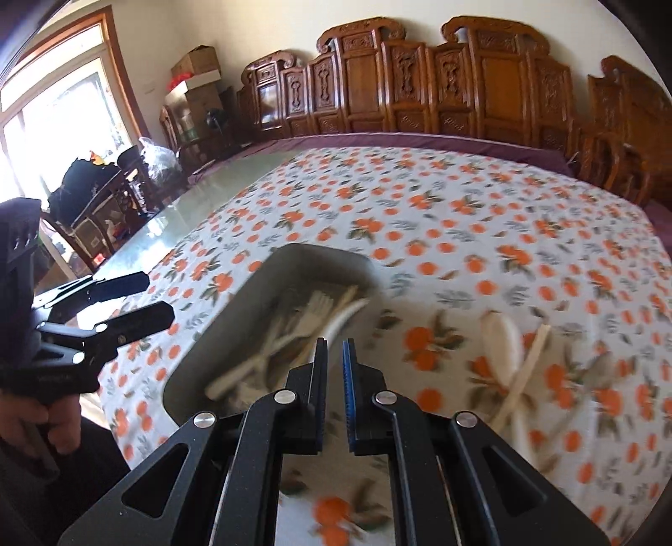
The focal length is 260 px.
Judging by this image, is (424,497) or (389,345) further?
(389,345)

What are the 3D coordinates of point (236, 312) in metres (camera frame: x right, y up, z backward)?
(-0.096, -0.028, -0.239)

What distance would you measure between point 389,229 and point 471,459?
324 millimetres

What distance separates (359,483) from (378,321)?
0.491 ft

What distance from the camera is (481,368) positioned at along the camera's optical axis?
0.614ft

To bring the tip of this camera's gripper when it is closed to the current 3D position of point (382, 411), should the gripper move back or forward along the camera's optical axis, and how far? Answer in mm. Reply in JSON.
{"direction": "back", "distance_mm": 54}

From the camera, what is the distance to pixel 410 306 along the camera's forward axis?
251mm

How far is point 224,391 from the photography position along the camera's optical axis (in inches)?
8.05

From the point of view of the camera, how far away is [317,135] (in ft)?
4.502

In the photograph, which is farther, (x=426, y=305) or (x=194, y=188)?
(x=194, y=188)

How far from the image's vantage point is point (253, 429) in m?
0.064

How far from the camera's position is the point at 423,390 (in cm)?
18.8

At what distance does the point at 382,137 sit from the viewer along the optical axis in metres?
1.050

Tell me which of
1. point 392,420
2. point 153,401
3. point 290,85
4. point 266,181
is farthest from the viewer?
point 290,85

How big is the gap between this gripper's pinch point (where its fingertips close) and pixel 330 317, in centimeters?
11.7

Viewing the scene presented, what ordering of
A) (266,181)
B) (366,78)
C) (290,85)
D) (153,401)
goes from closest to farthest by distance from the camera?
(153,401)
(266,181)
(366,78)
(290,85)

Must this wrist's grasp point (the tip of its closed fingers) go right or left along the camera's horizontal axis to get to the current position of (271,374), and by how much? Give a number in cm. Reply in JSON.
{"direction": "left", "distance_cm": 5.7}

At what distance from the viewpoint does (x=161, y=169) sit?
144.2 cm

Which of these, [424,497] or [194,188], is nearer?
[424,497]

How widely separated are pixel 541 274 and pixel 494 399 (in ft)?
0.553

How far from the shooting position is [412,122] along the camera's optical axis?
105.3 centimetres

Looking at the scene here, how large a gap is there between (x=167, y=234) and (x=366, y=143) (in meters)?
0.899

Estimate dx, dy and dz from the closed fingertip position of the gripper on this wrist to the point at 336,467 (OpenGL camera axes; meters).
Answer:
(0.000, -0.102, -0.030)

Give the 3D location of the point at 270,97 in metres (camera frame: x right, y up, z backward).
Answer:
(-0.439, 1.272, -1.393)

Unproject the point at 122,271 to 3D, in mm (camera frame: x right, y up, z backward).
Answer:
(-535, 29, -489)

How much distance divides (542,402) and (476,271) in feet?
0.530

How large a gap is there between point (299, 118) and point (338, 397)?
164.5 cm
